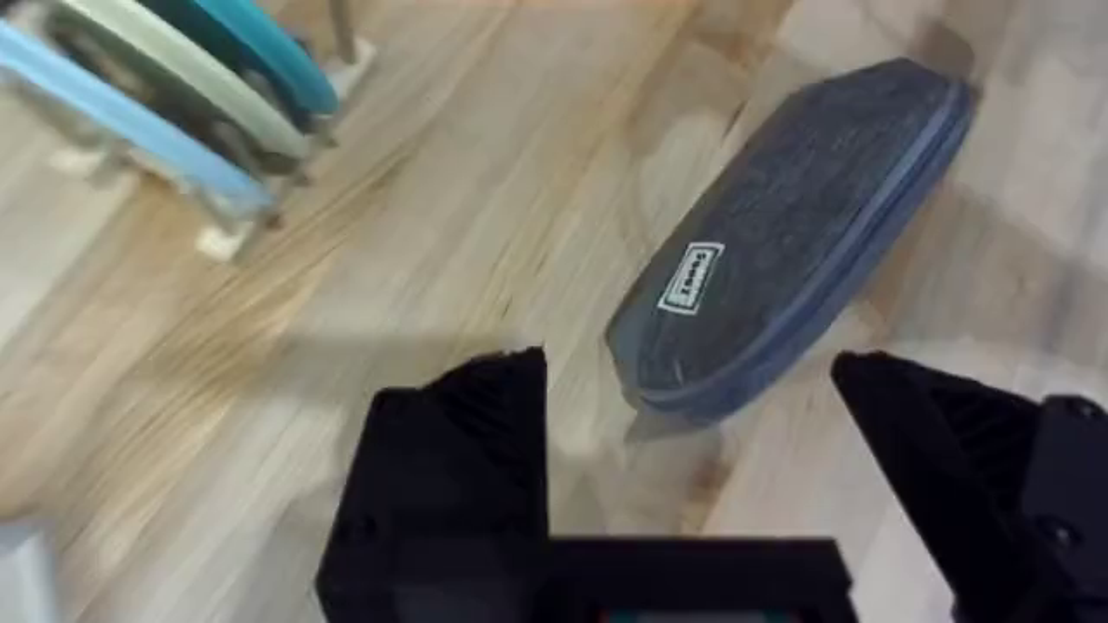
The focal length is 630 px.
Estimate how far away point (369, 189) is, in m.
0.309
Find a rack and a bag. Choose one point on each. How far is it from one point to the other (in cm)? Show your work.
Rack: pixel (225, 239), depth ≈ 27.6 cm
Bag: pixel (797, 225), depth ≈ 27.5 cm
Gap across the image ≈ 24.9 cm
Depth gap = 27.6 - 27.5 = 0.1 cm
Distance = sqrt(gap across the image^2 + depth gap^2) = sqrt(24.9^2 + 0.1^2) = 24.9 cm
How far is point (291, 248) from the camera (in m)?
0.297
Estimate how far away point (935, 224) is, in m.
0.384
